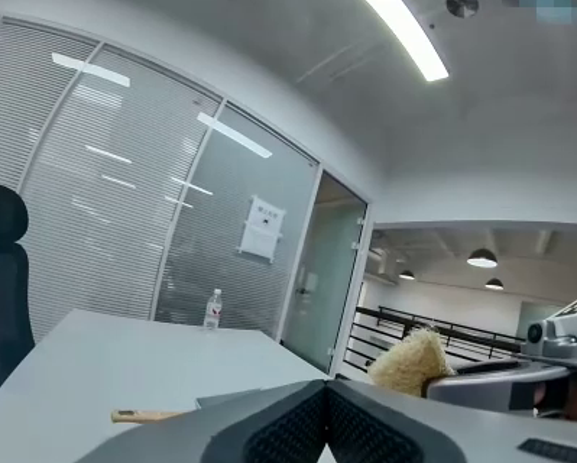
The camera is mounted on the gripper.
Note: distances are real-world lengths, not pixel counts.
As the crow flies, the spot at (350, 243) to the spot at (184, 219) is 1.94 meters.
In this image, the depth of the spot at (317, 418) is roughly 0.08 meters.
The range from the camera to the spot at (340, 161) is 2.44 meters.
